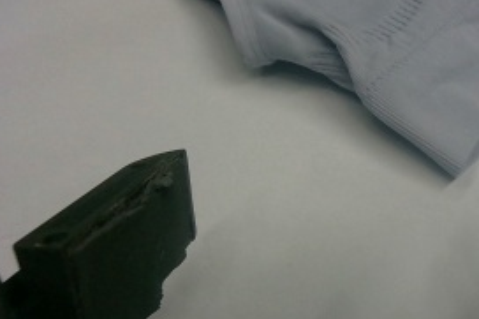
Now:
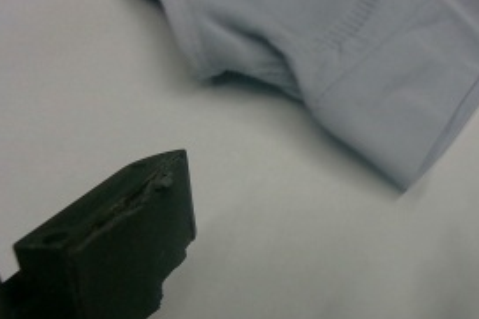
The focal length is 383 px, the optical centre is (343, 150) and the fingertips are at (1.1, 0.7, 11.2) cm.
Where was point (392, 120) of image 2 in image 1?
[441, 110]
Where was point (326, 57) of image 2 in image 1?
[376, 48]
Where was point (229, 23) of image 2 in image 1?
[283, 15]
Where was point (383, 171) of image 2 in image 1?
[432, 159]
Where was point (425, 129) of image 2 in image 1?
[472, 121]
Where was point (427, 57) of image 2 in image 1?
[473, 52]
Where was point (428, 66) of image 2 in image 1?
[475, 60]
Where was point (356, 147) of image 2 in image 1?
[406, 134]
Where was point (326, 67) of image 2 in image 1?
[376, 58]
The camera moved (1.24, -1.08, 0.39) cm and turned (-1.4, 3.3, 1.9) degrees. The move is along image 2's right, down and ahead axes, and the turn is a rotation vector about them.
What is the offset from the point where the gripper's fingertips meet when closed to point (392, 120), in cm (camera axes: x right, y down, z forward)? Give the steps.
Same point in image 1: (441, 110)
Lens distortion: small
Without the rotation = (441, 110) rotated by (1.4, -3.3, -1.9) degrees = (417, 98)
Disparity in x = 417 - 392 = 25 px
Pixels from centre = 417 - 343 = 74 px
Depth = (focal length * move right - pixels from centre * move ahead) / disparity = (383 * 1.24 - 74 * 0.39) / 25 = (474.92 - 28.86) / 25 = 446.06 / 25 = 17.8 cm
Right of the camera = (x - centre x) * depth / focal length = (392 - 343) * 17.8 / 383 = 2.3 cm
Down from the camera = (y - centre y) * depth / focal length = (120 - 150) * 17.8 / 383 = -1.4 cm
Offset = (right, down, depth) - fingertips = (2.3, -1.4, 17.8) - (1.1, 0.7, 11.2) = (1.2, -2.1, 6.6) cm
Would the fingertips close on that exact spot? no
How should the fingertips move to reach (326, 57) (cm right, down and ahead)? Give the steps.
Same point in image 1: (376, 48)
Lens distortion: small
Without the rotation = (376, 48) rotated by (1.4, -3.3, -1.9) degrees = (350, 38)
Disparity in x = 350 - 326 = 24 px
Pixels from centre = 350 - 343 = 7 px
Depth = (focal length * move right - pixels from centre * move ahead) / disparity = (383 * 1.24 - 7 * 0.39) / 24 = (474.92 - 2.73) / 24 = 472.19 / 24 = 19.7 cm
Right of the camera = (x - centre x) * depth / focal length = (326 - 343) * 19.7 / 383 = -0.9 cm
Down from the camera = (y - centre y) * depth / focal length = (57 - 150) * 19.7 / 383 = -4.8 cm
Offset = (right, down, depth) - fingertips = (-0.9, -4.8, 19.7) - (1.1, 0.7, 11.2) = (-2.0, -5.5, 8.5) cm
Would the fingertips close on that exact spot? no
